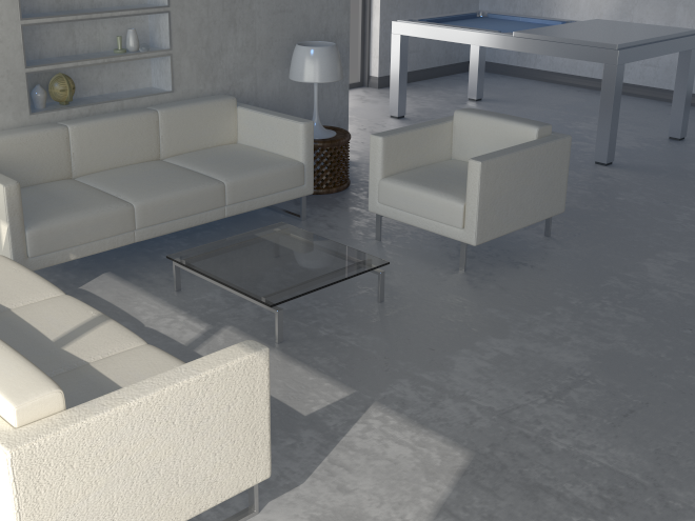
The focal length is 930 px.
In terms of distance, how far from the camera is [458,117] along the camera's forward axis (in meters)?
5.30

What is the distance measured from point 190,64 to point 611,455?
11.5ft

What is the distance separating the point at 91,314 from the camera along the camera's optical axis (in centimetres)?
336

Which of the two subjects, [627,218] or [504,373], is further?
[627,218]

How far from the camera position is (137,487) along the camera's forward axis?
247cm

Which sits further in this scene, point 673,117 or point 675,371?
point 673,117

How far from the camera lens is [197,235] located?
5.23 meters

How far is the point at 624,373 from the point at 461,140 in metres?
1.94

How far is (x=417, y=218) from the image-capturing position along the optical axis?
16.1 feet

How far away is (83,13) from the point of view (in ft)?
16.4

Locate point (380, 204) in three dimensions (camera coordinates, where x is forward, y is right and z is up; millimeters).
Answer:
(5090, 180, 305)

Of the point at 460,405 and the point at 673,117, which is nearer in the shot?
the point at 460,405

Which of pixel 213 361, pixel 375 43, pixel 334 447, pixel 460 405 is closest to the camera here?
pixel 213 361

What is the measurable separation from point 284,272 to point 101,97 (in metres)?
1.91

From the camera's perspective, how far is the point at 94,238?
4467mm

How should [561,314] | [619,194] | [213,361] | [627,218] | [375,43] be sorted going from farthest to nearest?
[375,43] → [619,194] → [627,218] → [561,314] → [213,361]

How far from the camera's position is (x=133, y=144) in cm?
518

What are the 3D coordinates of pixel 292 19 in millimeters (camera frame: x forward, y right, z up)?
(6059, -363, 1582)

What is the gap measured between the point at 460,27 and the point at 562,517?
5.10m

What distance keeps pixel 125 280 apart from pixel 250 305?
2.31ft

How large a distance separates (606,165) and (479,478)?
4060 millimetres

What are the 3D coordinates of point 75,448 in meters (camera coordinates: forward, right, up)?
(2.29, -0.67, -0.46)

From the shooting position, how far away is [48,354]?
3.06 meters
